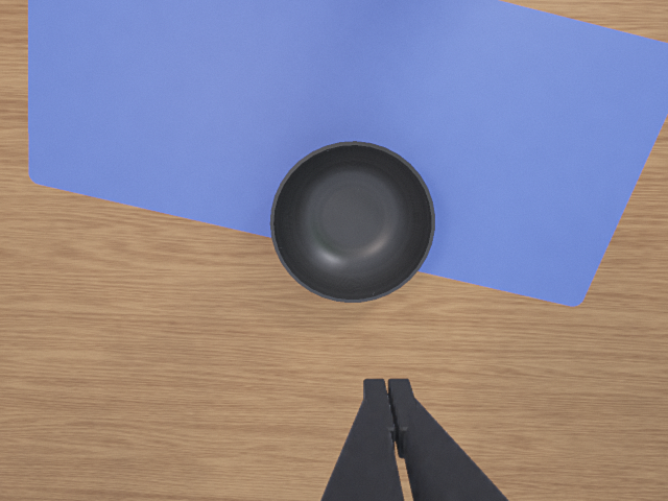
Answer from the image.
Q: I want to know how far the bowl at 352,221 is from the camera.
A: That's 350 mm.
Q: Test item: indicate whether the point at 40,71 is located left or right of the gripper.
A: Left, I think.
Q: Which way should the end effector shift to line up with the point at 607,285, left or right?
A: I'd say right.
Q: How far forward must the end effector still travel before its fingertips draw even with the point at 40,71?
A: About 258 mm along the axis.
